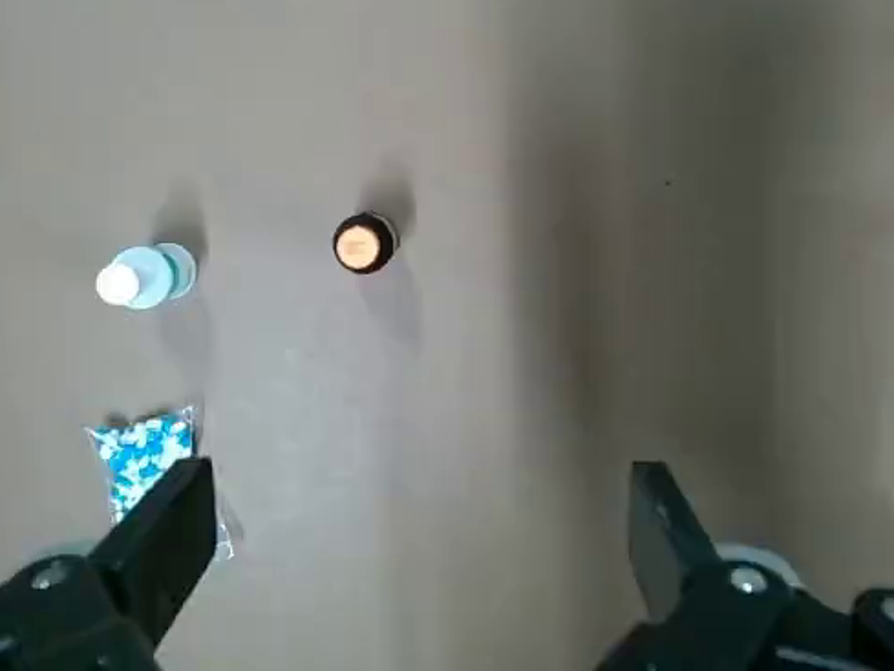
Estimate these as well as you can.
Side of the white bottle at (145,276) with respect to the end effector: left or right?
left
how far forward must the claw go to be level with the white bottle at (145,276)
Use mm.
Estimated 348 millimetres.
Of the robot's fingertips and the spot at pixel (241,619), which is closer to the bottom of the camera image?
The spot at pixel (241,619) is nearer the bottom of the camera image than the robot's fingertips.
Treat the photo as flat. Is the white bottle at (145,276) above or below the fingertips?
In the photo, the white bottle at (145,276) is above the fingertips.
